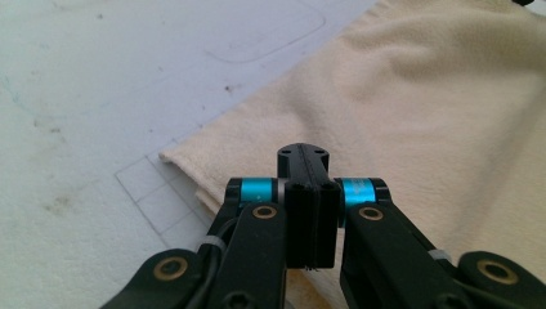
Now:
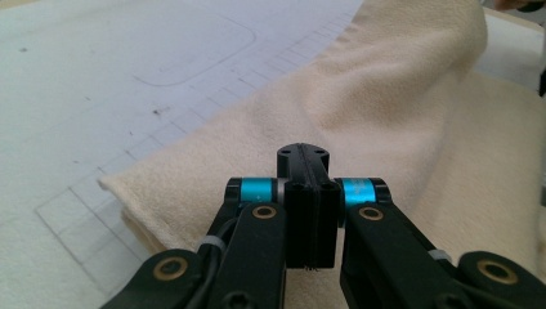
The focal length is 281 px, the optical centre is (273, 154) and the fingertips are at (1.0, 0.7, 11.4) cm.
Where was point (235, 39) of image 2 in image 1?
[304, 21]
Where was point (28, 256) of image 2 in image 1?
[110, 220]
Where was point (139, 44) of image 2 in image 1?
[209, 19]
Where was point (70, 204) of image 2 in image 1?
[147, 172]
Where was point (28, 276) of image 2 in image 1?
[111, 239]
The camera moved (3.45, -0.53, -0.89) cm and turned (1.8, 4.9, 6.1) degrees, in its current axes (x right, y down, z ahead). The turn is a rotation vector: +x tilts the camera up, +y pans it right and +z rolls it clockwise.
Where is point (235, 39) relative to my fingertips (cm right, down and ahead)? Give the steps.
Match in image 1: (304, 21)
Lens distortion: small
With the camera's turn undone = (304, 21) rotated by (-1.8, -4.9, -6.1) degrees = (266, 31)
Shift in x = 266 - 235 = 31 px
Pixels from centre = 266 - 273 = -7 px
Depth = (focal length * move right - pixels from centre * move ahead) / shift = (281 * 3.45 - (-7) * (-0.89)) / 31 = (969.45 - 6.23) / 31 = 963.22 / 31 = 31.1 cm
Right of the camera: about -4.3 cm
Down from the camera: about -12.9 cm
From the fingertips = (right, down, depth) - fingertips = (-4.3, -12.9, 31.1) - (1.0, 0.7, 11.4) = (-5.3, -13.6, 19.7) cm
Between the fingers? no
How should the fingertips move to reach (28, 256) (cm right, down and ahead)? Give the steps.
Match in image 1: (110, 220)
Lens distortion: small
With the camera's turn undone = (110, 220) rotated by (-1.8, -4.9, -6.1) degrees = (84, 253)
Shift in x = 84 - 28 = 56 px
Pixels from centre = 84 - 273 = -189 px
Depth = (focal length * move right - pixels from centre * move ahead) / shift = (281 * 3.45 - (-189) * (-0.89)) / 56 = (969.45 - 168.21) / 56 = 801.24 / 56 = 14.3 cm
Right of the camera: about -12.6 cm
Down from the camera: about 5.3 cm
From the fingertips = (right, down, depth) - fingertips = (-12.6, 5.3, 14.3) - (1.0, 0.7, 11.4) = (-13.6, 4.6, 2.9) cm
Between the fingers? no
